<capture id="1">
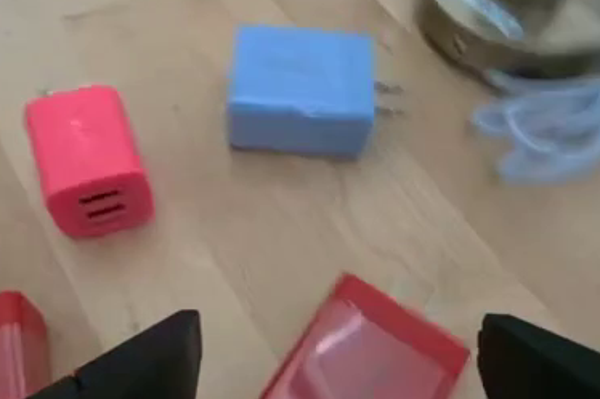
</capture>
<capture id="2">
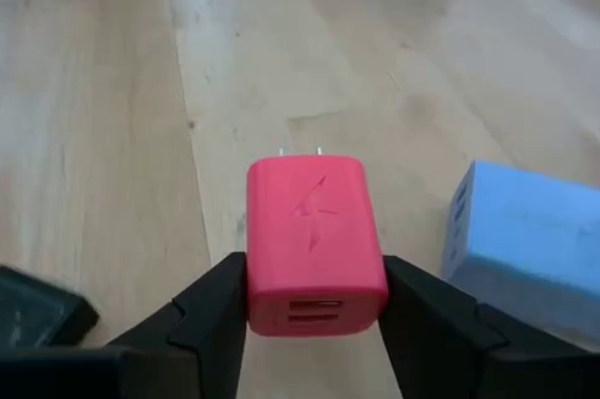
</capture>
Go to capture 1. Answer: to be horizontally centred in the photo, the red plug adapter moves right.
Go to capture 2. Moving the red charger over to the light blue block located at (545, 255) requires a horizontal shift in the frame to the right.
